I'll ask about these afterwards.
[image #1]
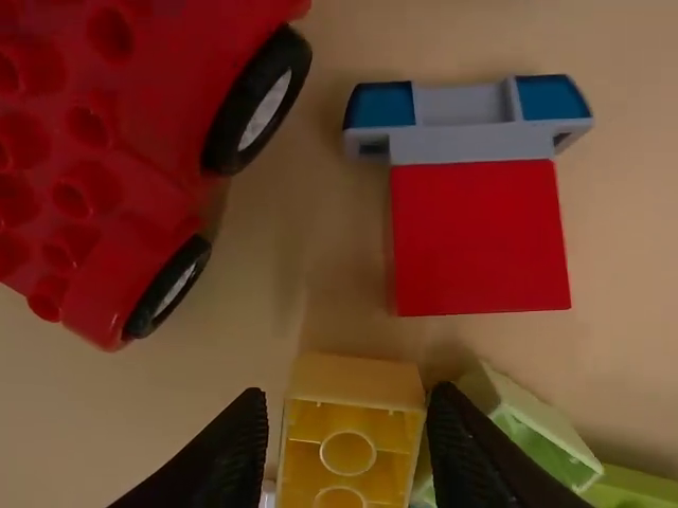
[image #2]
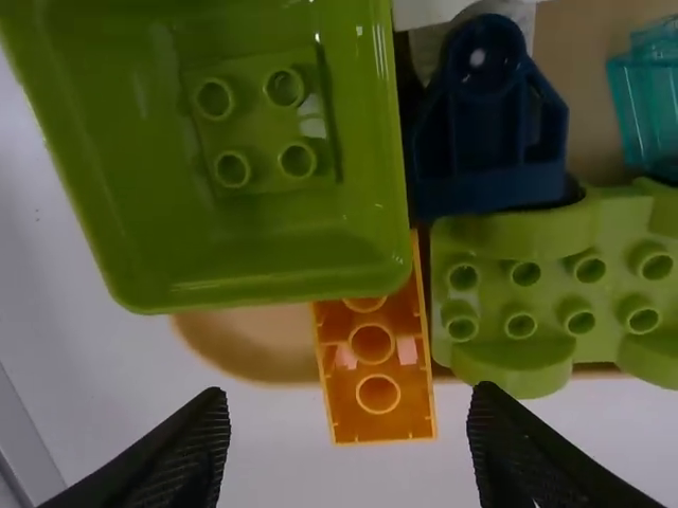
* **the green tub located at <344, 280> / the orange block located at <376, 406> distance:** 0.052m
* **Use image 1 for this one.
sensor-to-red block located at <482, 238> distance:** 0.079m
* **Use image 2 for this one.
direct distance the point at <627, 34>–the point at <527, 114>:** 0.050m
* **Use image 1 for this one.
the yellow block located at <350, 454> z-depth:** 0.098m
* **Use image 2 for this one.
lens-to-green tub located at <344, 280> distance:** 0.087m
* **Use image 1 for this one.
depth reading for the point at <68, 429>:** 0.126m
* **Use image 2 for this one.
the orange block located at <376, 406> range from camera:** 0.120m
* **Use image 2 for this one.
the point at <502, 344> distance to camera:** 0.113m
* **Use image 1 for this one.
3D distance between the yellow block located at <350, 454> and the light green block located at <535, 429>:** 0.042m
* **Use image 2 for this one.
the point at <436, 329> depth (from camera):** 0.116m
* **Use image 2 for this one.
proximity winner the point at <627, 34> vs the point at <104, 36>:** the point at <104, 36>
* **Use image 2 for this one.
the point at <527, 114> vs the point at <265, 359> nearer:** the point at <527, 114>
